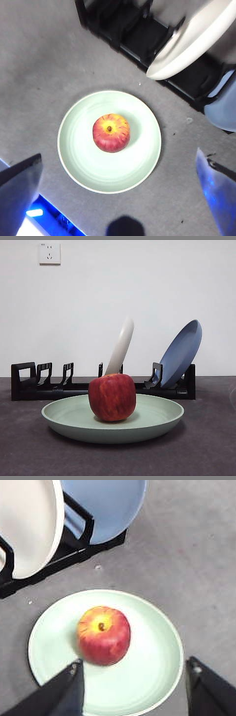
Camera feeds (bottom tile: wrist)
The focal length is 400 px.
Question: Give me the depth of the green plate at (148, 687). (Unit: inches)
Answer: 20.2 inches

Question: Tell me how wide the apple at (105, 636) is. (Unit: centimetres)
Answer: 6.8 centimetres

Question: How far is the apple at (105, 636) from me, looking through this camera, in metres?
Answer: 0.486 metres

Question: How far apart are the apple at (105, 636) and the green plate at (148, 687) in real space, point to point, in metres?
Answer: 0.091 metres

